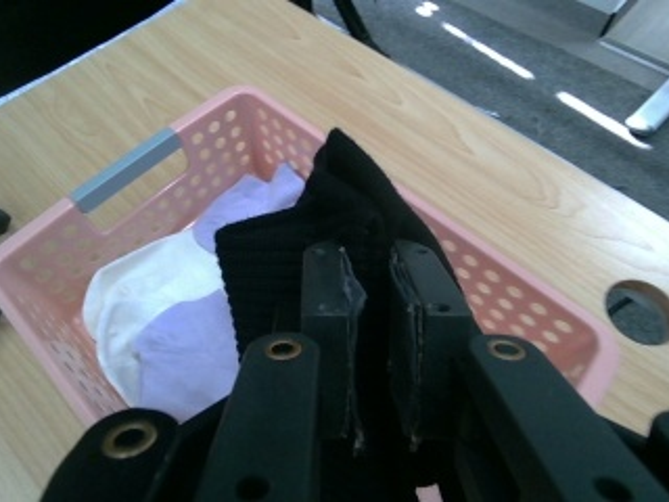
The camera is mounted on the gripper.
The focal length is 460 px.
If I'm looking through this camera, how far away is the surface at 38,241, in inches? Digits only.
10.6
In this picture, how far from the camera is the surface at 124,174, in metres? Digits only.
0.293
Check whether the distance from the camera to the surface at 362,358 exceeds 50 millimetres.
yes
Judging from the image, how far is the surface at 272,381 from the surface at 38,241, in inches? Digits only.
10.6
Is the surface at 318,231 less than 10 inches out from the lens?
yes
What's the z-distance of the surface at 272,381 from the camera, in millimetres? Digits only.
63
